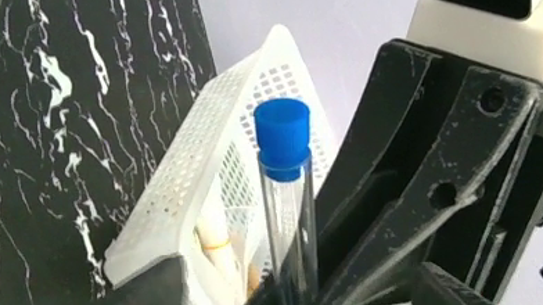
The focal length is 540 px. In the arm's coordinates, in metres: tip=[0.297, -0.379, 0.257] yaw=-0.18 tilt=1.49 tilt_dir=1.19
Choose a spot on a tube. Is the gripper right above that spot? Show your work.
Tube: pixel (287, 221)
Where the gripper would land: (298, 274)
Gap right in the image ≈ -0.019 m
Gap up in the image ≈ 0.007 m
Image right, in the arm's axes = (cos(yaw), sin(yaw)) = (cos(-0.18), sin(-0.18)) = (0.984, -0.179)
Image up, in the arm's axes = (-sin(yaw), cos(yaw)) = (0.179, 0.984)
Move = gap right × image right + gap up × image up = -0.019 × (0.984, -0.179) + 0.007 × (0.179, 0.984) = (-0.017, 0.010) m
Target = tip + move = (0.297, -0.379) + (-0.017, 0.010) = (0.280, -0.369) m
Distance to move = √((-0.017)² + 0.010²) = 0.01972 m
Lined up (within 0.02 m)? 0.01972 < 0.02, so yes
